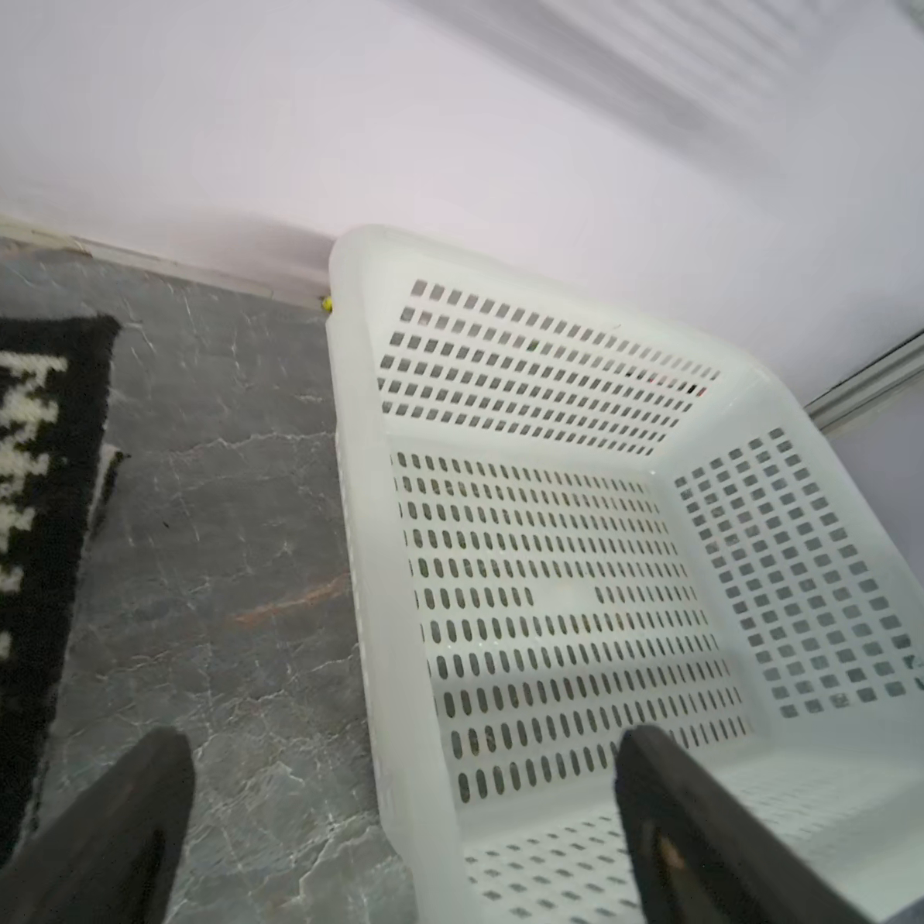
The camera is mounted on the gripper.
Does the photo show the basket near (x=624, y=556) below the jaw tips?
No.
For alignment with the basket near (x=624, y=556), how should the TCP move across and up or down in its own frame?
You'd move 15.5 cm to the right and 12.4 cm down.
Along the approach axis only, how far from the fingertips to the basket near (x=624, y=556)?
Roughly 21.9 cm.
